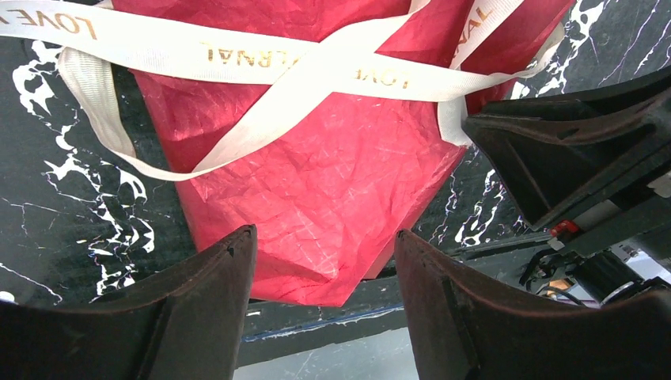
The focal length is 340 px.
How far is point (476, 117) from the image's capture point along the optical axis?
0.683ft

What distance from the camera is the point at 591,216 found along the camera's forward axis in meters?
0.160

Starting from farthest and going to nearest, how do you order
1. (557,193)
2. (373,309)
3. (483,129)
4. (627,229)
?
(373,309) → (483,129) → (557,193) → (627,229)

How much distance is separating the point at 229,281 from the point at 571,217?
16.7 centimetres

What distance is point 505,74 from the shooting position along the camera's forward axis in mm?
208

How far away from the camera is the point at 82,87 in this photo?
0.580 feet

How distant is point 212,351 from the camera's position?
0.096 m

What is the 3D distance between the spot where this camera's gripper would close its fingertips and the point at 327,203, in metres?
0.084

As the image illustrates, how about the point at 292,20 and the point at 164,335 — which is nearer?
the point at 164,335

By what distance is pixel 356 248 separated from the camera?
25.1cm

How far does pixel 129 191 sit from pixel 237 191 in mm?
83

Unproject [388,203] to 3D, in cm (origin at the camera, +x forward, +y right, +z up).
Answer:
(23.8, 4.1, -0.7)

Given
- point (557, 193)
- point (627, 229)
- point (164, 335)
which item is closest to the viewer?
point (164, 335)

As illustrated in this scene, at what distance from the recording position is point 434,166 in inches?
9.01

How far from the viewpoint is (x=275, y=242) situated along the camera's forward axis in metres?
0.237

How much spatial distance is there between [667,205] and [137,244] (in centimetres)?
30.7

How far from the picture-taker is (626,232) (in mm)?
144

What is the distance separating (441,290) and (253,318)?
0.324 m

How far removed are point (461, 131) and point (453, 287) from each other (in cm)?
16.6

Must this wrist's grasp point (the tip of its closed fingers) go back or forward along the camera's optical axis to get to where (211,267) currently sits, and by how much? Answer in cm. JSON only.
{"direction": "back", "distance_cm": 5.2}

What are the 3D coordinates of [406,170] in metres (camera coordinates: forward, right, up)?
(0.229, 0.051, 0.015)

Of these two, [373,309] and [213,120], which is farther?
[373,309]

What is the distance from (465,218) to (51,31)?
35.4cm

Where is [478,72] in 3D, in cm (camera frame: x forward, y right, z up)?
(20.5, 9.0, 7.3)

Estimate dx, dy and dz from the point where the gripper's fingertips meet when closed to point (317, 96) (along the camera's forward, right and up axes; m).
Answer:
(0.040, -0.004, 0.071)

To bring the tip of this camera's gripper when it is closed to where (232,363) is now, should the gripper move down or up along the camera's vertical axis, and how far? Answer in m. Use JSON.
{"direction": "down", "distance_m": 0.041}

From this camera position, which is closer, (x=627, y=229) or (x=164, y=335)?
(x=164, y=335)
